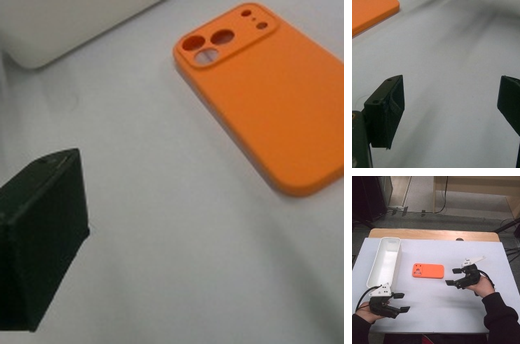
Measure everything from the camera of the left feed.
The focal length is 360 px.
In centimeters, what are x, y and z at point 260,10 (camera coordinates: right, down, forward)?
(6.2, -11.3, 24.5)

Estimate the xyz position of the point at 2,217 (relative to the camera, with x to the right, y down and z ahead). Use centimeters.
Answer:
(-3.2, 0.9, 7.0)

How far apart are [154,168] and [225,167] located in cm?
4.4

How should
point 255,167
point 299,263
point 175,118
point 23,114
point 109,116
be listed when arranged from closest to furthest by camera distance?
point 299,263, point 255,167, point 175,118, point 109,116, point 23,114

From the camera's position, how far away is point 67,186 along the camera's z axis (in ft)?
0.299

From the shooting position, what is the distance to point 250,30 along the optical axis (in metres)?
0.236

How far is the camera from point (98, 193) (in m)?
0.217

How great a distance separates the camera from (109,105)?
0.259m

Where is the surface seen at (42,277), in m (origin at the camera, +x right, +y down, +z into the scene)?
(-0.028, 0.023, 0.078)

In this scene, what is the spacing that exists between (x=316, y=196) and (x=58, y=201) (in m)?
0.131

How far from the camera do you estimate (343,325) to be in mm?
137

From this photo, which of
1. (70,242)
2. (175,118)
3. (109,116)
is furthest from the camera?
(109,116)

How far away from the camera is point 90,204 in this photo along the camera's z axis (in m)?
0.214

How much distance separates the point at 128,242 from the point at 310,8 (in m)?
0.208

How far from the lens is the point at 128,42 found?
296mm

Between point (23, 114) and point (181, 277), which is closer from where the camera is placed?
point (181, 277)

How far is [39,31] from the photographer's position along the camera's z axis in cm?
28.3

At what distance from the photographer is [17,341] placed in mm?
180

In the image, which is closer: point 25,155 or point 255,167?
point 255,167

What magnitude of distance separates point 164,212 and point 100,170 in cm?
5.7

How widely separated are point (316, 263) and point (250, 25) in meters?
0.165

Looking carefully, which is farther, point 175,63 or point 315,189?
point 175,63

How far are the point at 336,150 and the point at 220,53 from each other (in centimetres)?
10.5
